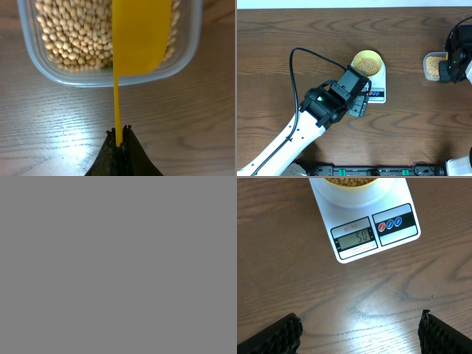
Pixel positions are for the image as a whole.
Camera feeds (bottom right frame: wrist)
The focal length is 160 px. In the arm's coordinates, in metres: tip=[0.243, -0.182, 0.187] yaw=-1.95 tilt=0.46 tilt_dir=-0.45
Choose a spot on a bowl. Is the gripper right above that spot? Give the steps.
Bowl: at (349, 188)
Spot straight below the gripper: (356, 285)
Error right in the picture ≈ -0.011 m
Error up in the picture ≈ 0.135 m
Picture right, in the arm's axes = (cos(yaw), sin(yaw)) = (cos(-1.95), sin(-1.95)) = (-0.370, -0.929)
Picture up, in the arm's axes = (-sin(yaw), cos(yaw)) = (0.929, -0.370)
Move = error right × picture right + error up × picture up = -0.011 × (-0.370, -0.929) + 0.135 × (0.929, -0.370) = (0.129, -0.040) m
Goal = tip + move = (0.243, -0.182) + (0.129, -0.040) = (0.372, -0.222) m
Length of the move = √(0.129² + (-0.040)²) = 0.135 m
Lined up (within 0.02 m)? 0.135 ≥ 0.02, so no
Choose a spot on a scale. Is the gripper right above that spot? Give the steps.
Scale: at (369, 232)
Spot straight below the gripper: (356, 285)
Error right in the picture ≈ 0.022 m
Error up in the picture ≈ 0.092 m
Picture right, in the arm's axes = (cos(yaw), sin(yaw)) = (cos(-1.95), sin(-1.95)) = (-0.370, -0.929)
Picture up, in the arm's axes = (-sin(yaw), cos(yaw)) = (0.929, -0.370)
Move = error right × picture right + error up × picture up = 0.022 × (-0.370, -0.929) + 0.092 × (0.929, -0.370) = (0.077, -0.054) m
Goal = tip + move = (0.243, -0.182) + (0.077, -0.054) = (0.320, -0.236) m
Length of the move = √(0.077² + (-0.054)²) = 0.094 m
Lined up (within 0.02 m)? 0.094 ≥ 0.02, so no
